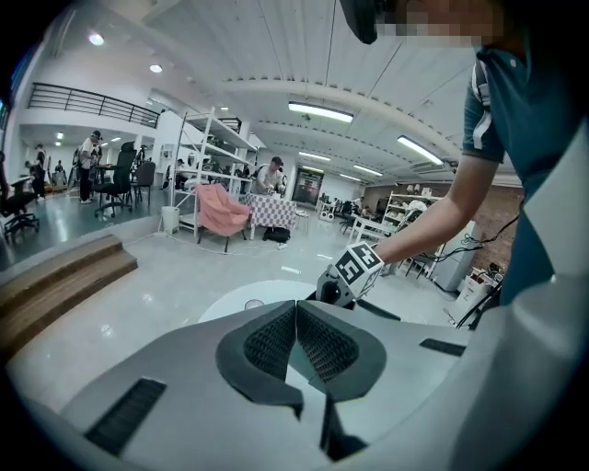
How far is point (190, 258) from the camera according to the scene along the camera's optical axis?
157.8 centimetres

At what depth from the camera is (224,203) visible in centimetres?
232.8

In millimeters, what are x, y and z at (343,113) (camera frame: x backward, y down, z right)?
(-2187, -2399, 961)

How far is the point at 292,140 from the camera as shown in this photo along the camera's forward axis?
508.1cm

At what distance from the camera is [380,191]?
5.621 meters

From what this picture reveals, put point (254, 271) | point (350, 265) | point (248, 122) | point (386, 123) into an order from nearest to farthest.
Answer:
point (350, 265), point (254, 271), point (386, 123), point (248, 122)

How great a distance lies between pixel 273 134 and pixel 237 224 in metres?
4.628

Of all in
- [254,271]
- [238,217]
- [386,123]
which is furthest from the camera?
[386,123]

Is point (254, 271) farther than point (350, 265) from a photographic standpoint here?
Yes

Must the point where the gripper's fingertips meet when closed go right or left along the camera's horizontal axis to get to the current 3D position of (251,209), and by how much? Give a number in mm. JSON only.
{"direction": "left", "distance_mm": 808}

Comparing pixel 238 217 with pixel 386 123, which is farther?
pixel 386 123

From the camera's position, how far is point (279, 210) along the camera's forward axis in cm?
278.5

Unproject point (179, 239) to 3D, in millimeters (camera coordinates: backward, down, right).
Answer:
(-1941, 107, -1942)

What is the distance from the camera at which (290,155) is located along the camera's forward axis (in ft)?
19.052

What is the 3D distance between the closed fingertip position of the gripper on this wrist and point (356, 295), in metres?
0.192

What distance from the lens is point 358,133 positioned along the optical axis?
3.461 meters

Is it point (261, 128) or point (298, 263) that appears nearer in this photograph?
point (298, 263)

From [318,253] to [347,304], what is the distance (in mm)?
2632

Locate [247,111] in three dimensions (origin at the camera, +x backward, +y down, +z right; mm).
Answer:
(-3269, -3671, -1460)

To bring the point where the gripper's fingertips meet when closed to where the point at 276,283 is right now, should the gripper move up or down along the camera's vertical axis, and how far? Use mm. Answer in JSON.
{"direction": "down", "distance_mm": 135}

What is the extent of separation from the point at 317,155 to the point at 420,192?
13.908 ft

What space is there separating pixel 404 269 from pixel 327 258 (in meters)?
2.385

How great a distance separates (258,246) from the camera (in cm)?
249.3

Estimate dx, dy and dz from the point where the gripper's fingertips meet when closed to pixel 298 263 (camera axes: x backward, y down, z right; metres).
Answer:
(-2.161, 0.450, 0.042)

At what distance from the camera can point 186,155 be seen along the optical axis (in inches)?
207.29

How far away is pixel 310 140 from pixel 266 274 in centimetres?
516.2

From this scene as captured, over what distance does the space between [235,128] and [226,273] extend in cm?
847.4
